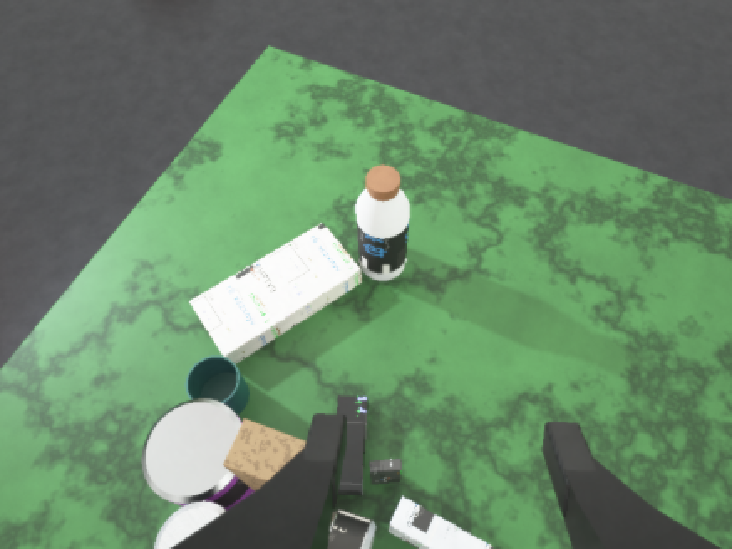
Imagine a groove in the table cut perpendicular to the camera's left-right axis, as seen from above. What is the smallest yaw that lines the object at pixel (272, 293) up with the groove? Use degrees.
57 degrees
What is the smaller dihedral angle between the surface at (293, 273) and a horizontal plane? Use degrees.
0 degrees
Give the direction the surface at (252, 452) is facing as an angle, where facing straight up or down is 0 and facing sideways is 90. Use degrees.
0 degrees
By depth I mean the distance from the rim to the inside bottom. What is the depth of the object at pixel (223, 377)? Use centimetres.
4.2 cm
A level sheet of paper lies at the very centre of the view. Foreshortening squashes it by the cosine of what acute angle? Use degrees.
28 degrees
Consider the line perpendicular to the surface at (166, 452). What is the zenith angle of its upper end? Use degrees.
0 degrees
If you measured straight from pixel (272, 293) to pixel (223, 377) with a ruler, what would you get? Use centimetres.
9.1 cm
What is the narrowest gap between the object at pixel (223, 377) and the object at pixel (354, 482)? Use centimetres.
8.6 cm
